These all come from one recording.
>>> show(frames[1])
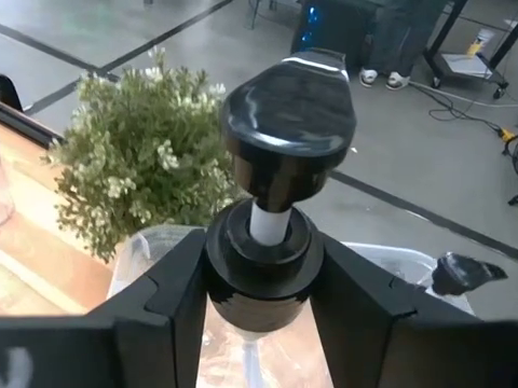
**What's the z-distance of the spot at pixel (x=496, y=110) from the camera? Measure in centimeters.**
285 centimetres

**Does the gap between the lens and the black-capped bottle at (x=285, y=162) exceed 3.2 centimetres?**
yes

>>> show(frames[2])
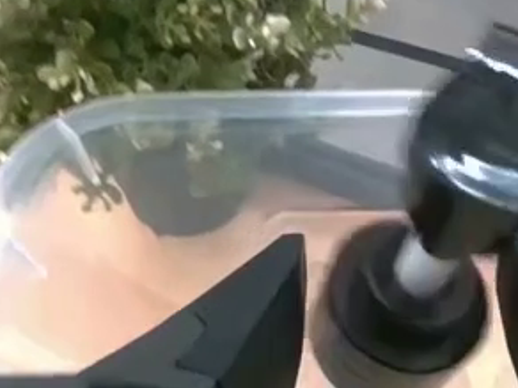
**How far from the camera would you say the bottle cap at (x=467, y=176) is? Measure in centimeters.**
9 centimetres

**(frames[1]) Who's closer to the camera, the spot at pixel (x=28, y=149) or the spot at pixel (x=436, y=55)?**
the spot at pixel (x=28, y=149)

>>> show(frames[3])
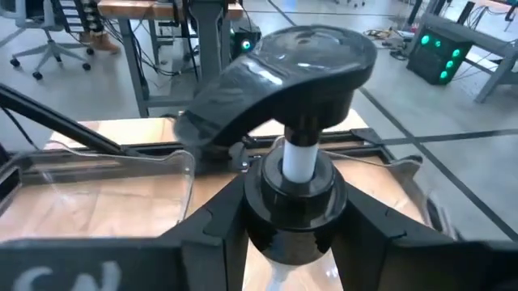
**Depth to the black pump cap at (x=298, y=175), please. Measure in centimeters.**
8 centimetres

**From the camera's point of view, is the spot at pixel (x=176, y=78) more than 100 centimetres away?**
yes

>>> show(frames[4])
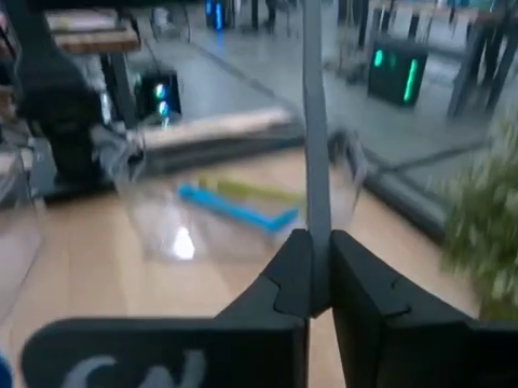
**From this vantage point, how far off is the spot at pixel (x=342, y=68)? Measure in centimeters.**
392 centimetres

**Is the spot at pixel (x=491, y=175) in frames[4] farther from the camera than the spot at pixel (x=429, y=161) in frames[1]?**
no

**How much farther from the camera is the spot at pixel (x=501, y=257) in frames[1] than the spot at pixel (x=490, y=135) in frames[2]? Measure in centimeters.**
171 centimetres

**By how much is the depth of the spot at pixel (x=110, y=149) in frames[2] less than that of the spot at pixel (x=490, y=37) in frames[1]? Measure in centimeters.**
292 centimetres

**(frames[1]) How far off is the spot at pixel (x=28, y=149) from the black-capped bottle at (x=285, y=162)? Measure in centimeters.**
53 centimetres

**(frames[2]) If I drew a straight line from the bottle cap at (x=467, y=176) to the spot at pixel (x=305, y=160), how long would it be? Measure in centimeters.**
10 centimetres

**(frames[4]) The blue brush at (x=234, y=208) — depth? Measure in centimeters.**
46 centimetres

